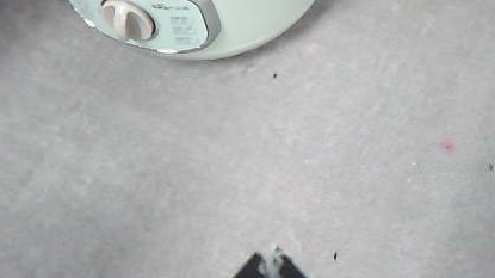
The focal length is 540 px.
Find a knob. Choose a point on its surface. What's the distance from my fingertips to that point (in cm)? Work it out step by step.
Where the fingertips would meet: pixel (273, 265), depth ≈ 13.4 cm
Knob: pixel (130, 23), depth ≈ 39.0 cm
Forward = object depth - fingertip depth = 39.0 - 13.4 = 25.6 cm
Right of the fingertips ≈ -10.4 cm
Down from the fingertips ≈ -12.6 cm
Distance = √(forward² + right² + down²) = √(25.6² + (-10.4)² + (-12.6)²) = 30.4 cm
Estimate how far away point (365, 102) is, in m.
0.468
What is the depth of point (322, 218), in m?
0.434
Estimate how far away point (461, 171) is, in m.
0.446
